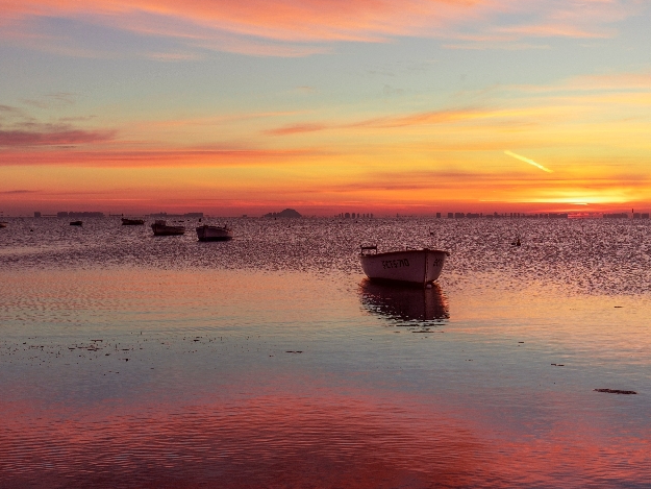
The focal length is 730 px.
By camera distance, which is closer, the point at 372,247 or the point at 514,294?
the point at 514,294

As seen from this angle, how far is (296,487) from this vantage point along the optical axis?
11.4 meters

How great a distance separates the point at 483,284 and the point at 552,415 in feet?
116

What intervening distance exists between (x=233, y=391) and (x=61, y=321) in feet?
53.2

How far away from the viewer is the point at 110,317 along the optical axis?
33.1 metres

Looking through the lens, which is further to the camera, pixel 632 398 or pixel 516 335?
pixel 516 335

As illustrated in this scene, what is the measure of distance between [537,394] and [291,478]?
7885 mm

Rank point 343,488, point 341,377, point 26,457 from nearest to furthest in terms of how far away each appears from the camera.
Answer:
point 343,488, point 26,457, point 341,377

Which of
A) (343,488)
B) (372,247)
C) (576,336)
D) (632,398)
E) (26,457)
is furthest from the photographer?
(372,247)

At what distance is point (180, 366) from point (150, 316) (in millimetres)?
12008

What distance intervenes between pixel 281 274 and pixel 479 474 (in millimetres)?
47226

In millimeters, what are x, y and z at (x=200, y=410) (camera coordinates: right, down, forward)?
(-2765, 3694, 16523)

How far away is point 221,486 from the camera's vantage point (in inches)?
455

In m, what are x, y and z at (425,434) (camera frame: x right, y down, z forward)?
(1.97, 3.73, 14.24)

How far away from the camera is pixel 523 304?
120ft

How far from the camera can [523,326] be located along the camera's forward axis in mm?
28806

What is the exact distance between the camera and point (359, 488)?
11.3 metres

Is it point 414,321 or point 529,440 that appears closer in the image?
point 529,440

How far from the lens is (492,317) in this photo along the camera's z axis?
105 ft

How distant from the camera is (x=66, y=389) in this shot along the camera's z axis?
1887 centimetres

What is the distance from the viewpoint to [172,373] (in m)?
20.7

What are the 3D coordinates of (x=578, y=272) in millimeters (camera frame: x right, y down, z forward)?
(21853, 2443, 61654)

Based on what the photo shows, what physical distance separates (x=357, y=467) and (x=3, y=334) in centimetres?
2073
